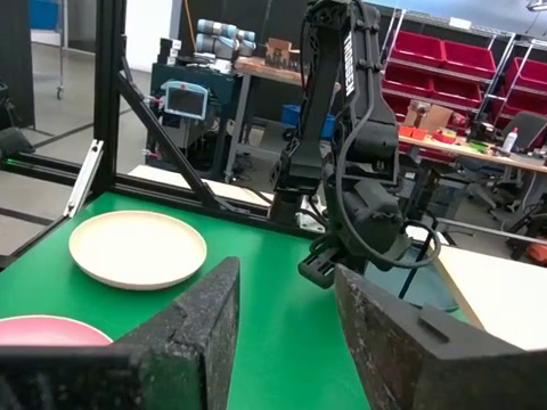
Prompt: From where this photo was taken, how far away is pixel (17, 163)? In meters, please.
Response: 0.671 meters.

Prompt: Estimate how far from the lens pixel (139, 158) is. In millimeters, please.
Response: I'd estimate 2567 millimeters.

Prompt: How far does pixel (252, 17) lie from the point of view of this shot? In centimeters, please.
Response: Around 336.8 centimeters.

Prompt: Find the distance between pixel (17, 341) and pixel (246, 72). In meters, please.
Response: Roughly 2.270 meters in a straight line.

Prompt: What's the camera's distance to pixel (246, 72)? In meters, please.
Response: 2.372 meters.

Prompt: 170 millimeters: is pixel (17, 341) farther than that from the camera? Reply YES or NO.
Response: YES

